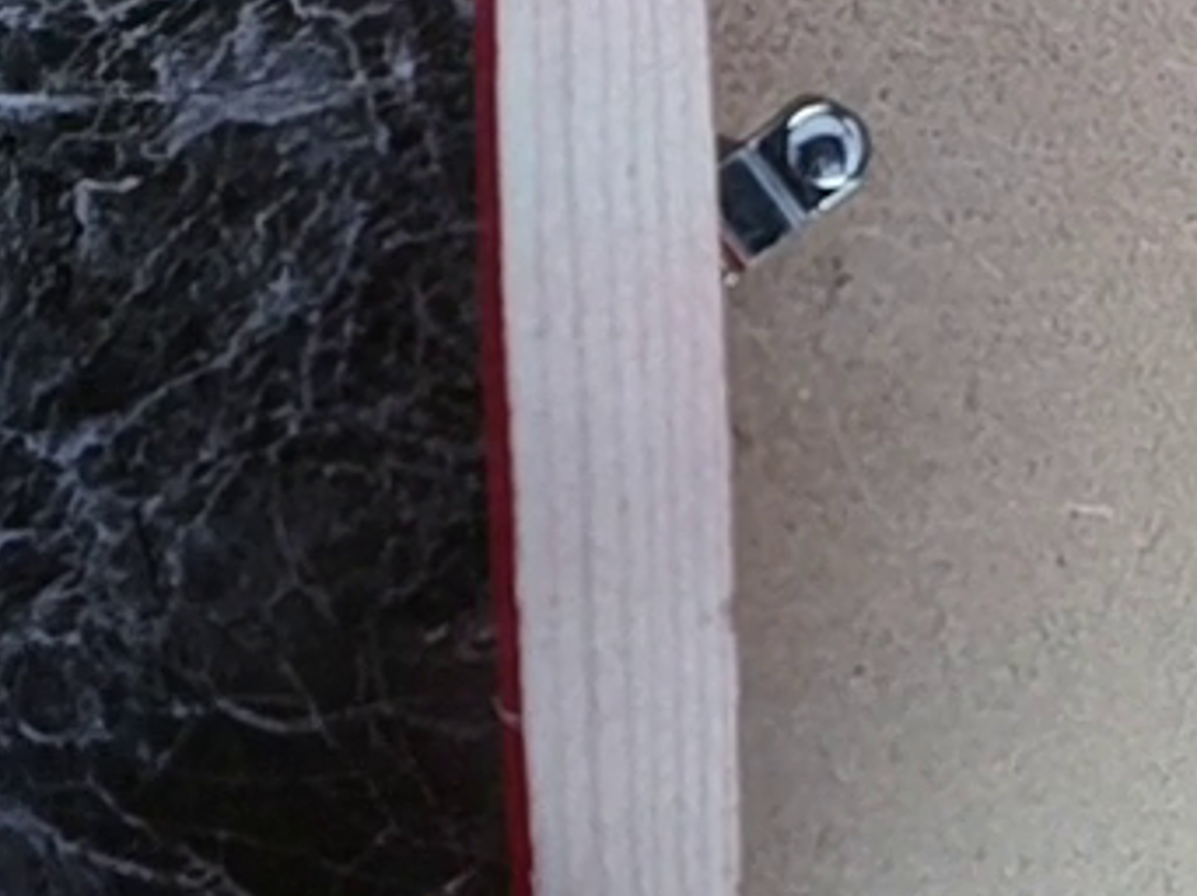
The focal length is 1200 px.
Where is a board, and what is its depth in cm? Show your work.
Position in the image: (610, 407)
Endpoints: (493, 417), (727, 411)
Size in pixels = sqrt((727 - 493)^2 + (417 - 411)^2) = 234 px
True size: about 1.8 cm
Depth = focal length * true size / size in pixels = 1200 * 1.8 / 234 = 9.2 cm
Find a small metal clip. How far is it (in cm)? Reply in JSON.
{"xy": [803, 162], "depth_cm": 10.4}
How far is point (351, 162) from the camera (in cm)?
9.8
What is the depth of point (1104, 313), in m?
0.11
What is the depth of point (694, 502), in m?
0.09
